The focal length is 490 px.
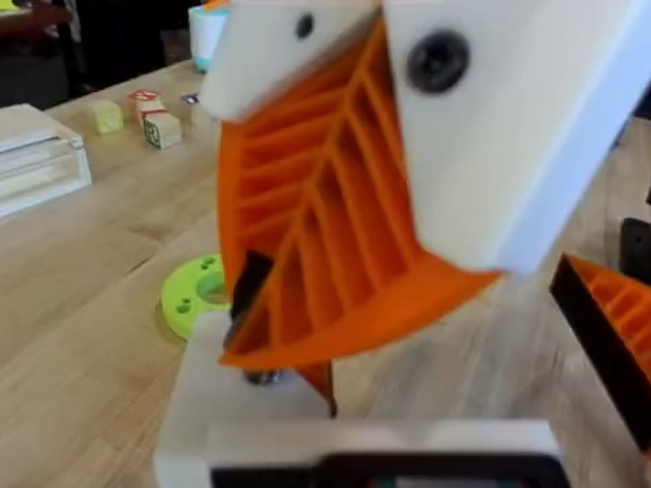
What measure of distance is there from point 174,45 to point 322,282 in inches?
101.94

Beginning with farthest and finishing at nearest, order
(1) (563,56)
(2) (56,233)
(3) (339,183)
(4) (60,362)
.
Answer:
(2) (56,233)
(4) (60,362)
(3) (339,183)
(1) (563,56)

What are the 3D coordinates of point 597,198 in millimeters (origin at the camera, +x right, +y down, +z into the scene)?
(328, -55, 594)

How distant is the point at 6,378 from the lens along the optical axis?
0.32m

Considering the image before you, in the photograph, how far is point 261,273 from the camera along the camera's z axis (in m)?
0.14

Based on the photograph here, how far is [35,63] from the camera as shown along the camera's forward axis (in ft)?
9.78

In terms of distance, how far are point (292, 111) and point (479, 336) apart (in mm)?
309

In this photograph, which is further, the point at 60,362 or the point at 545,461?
the point at 60,362

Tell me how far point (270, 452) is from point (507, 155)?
71 millimetres

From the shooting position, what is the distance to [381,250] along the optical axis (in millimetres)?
111

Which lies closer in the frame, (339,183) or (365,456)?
(365,456)

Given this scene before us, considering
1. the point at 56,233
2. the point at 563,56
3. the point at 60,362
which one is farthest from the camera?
the point at 56,233

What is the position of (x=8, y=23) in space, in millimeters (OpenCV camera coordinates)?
(-813, -565, 1276)

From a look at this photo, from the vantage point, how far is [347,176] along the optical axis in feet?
0.38

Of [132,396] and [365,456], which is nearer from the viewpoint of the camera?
[365,456]

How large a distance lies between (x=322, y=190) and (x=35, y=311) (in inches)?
13.17

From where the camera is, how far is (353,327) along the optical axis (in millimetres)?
114

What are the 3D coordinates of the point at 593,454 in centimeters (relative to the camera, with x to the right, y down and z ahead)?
(17.3, 13.6, 31.7)

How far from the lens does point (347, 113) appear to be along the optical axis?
4.57 inches

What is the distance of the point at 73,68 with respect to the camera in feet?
8.32

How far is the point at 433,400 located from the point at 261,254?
9.42 inches

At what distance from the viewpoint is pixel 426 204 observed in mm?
95

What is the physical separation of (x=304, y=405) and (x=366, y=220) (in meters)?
0.04
